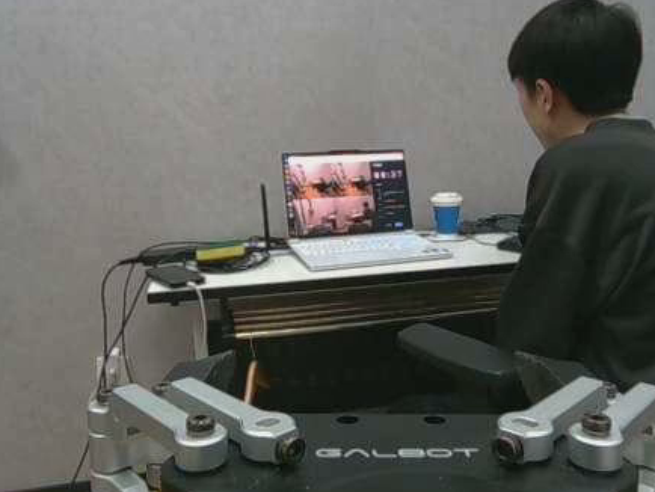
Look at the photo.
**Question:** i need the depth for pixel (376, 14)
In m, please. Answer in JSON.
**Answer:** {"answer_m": 1.707}

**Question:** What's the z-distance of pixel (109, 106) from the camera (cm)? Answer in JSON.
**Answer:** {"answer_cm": 161.5}

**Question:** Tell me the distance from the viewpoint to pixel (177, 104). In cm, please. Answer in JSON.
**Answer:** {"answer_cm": 164.6}

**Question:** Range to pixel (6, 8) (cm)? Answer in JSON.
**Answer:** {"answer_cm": 152.7}

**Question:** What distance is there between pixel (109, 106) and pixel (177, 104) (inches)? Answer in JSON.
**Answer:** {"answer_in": 7.1}

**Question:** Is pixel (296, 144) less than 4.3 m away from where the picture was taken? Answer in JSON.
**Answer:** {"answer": true}

